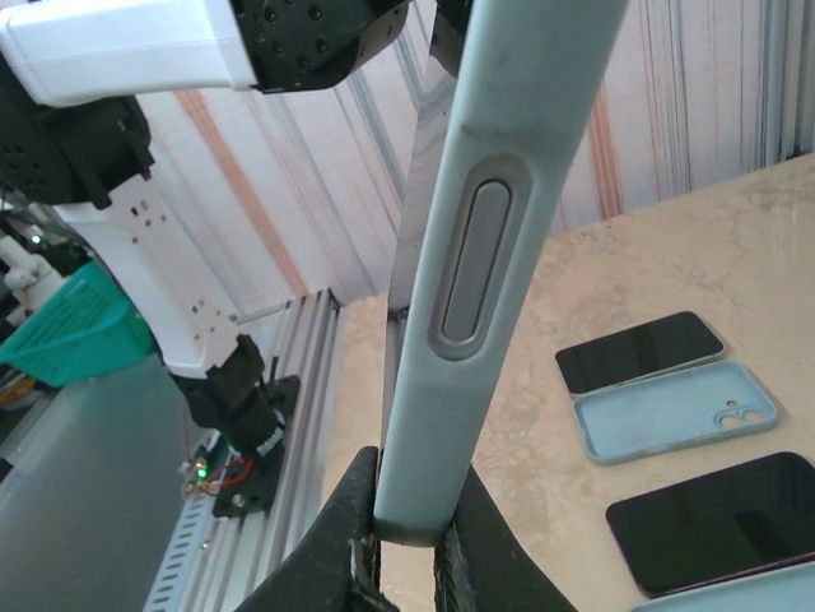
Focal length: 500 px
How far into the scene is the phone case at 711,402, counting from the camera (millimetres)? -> roughly 428 mm
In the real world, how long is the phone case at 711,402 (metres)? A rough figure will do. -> roughly 0.15 m
